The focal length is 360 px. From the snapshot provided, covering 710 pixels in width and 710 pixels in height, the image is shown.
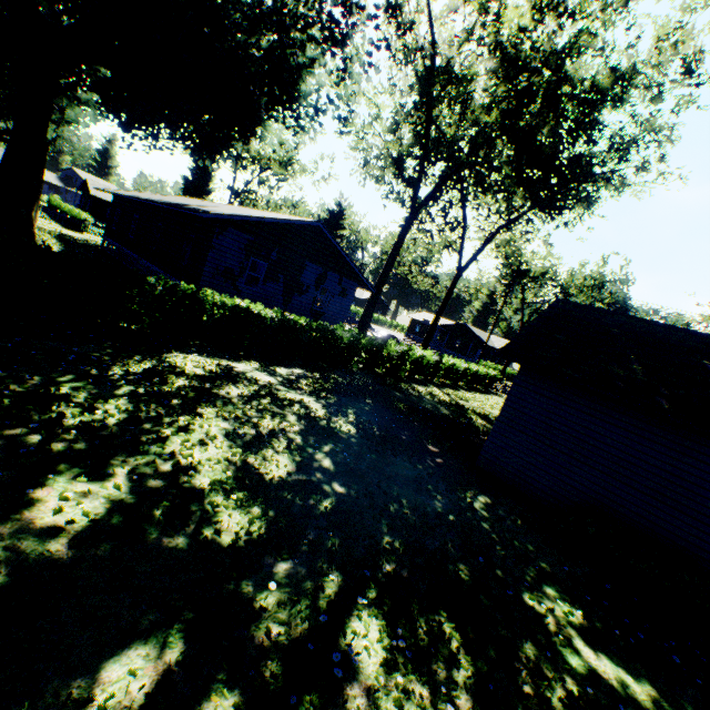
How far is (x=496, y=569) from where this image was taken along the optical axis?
5836 mm

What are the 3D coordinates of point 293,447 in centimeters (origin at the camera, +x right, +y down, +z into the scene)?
(-128, 193, 739)

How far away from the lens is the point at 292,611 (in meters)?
3.75

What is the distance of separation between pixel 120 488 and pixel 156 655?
221cm

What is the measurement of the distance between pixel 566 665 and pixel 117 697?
15.7 ft

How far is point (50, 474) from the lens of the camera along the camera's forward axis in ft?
14.3

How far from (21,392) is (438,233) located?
22.8 meters

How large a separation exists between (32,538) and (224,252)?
51.2 feet

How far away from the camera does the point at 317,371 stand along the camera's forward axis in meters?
15.0

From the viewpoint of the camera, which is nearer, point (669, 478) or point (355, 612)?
point (355, 612)

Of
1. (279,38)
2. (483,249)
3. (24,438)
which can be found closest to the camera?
(24,438)

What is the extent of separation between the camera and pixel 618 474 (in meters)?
8.42

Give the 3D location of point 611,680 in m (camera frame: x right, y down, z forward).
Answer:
(3.21, 4.07, 4.44)

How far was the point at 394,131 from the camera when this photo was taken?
19172 mm

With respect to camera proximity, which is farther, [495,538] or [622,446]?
[622,446]

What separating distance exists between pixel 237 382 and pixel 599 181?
2606 cm

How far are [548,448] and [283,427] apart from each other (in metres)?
6.96

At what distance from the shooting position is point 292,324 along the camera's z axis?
14.5 meters

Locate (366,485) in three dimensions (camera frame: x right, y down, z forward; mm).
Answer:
(229, 2567, 6992)

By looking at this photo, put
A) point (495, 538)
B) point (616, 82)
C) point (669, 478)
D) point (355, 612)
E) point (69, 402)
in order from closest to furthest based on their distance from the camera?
point (355, 612)
point (69, 402)
point (495, 538)
point (669, 478)
point (616, 82)

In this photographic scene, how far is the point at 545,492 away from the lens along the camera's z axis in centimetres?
935

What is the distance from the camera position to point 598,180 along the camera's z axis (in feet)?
75.3

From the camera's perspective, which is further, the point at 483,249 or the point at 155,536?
the point at 483,249
